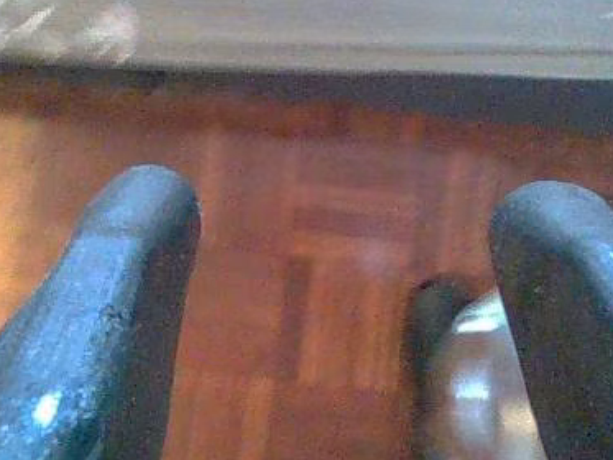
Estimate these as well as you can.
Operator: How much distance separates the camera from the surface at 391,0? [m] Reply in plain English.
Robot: Measured from the camera, the surface at 391,0 is 0.322 m away.
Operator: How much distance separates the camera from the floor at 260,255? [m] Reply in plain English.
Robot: Measured from the camera, the floor at 260,255 is 0.670 m away.
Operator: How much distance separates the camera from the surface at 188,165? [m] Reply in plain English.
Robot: Measured from the camera, the surface at 188,165 is 0.658 m away.
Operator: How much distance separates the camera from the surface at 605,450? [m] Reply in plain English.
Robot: Measured from the camera, the surface at 605,450 is 0.072 m away.
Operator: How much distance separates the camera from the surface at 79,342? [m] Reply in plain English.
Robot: Measured from the camera, the surface at 79,342 is 0.061 m away.
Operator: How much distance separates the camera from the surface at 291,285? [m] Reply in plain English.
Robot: Measured from the camera, the surface at 291,285 is 0.674 m away.
